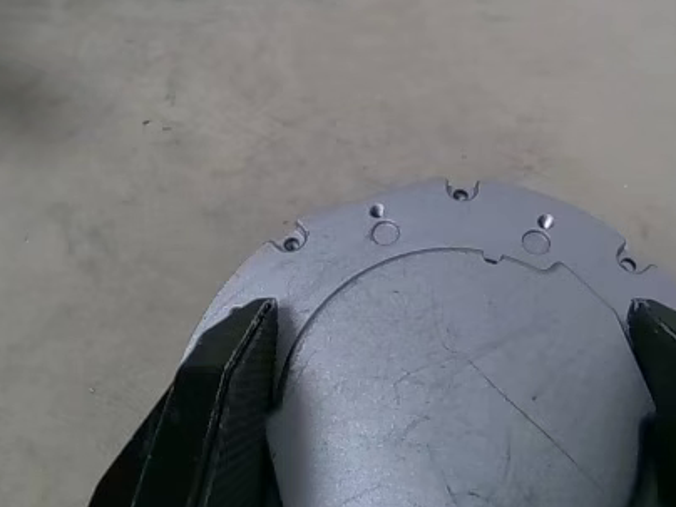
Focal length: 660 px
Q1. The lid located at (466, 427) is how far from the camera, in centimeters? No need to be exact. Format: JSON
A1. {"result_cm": 9}

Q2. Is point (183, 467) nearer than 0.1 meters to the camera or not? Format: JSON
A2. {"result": true}

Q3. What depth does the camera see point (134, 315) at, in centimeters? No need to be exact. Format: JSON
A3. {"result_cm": 12}

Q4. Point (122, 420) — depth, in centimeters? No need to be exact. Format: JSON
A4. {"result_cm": 11}

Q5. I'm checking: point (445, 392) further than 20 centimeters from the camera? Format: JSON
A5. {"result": false}

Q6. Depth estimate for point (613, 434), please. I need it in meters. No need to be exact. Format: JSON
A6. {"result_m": 0.09}

